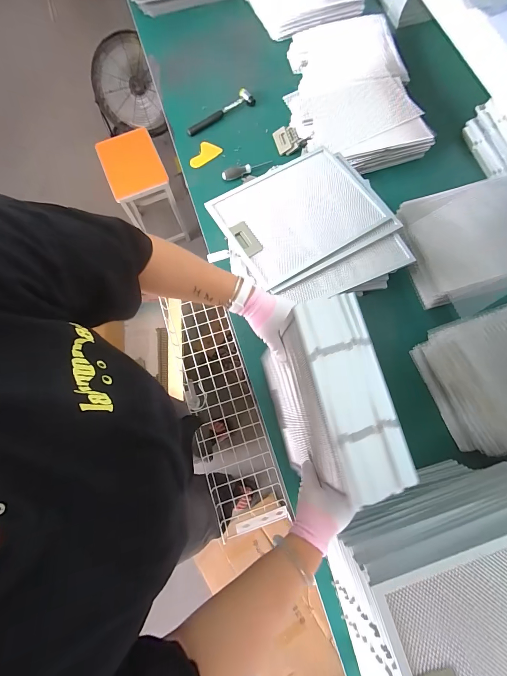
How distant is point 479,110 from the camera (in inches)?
33.74

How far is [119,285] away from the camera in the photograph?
0.383 metres

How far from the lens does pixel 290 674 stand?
1.139 m

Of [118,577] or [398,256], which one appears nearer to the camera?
[118,577]

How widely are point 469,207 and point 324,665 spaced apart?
1610 mm

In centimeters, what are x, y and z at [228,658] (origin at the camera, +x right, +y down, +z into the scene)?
(-2.6, 33.4, 31.3)

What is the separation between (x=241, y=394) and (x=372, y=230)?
569 mm

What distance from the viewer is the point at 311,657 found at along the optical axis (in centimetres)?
114.5

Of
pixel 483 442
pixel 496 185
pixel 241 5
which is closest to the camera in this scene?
pixel 483 442

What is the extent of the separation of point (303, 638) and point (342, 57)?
2.027 meters

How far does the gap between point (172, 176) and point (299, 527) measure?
1933 mm

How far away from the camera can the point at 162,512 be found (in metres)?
0.305

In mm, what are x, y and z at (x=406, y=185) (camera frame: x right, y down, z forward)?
(521, -517, 1021)

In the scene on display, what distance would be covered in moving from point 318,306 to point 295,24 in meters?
1.062

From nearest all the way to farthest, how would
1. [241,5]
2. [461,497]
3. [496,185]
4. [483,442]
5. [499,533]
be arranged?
[499,533] → [461,497] → [483,442] → [496,185] → [241,5]

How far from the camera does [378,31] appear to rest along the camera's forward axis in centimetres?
93.6

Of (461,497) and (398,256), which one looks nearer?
(461,497)

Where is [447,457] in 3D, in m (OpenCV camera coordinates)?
(0.434, 0.268, 0.673)

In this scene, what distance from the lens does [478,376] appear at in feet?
2.110

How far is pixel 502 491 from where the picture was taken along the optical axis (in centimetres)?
42.5

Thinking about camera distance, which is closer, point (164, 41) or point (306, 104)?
point (306, 104)

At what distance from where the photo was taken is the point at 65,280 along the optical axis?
0.279 m

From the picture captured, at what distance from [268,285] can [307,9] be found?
1.085 metres
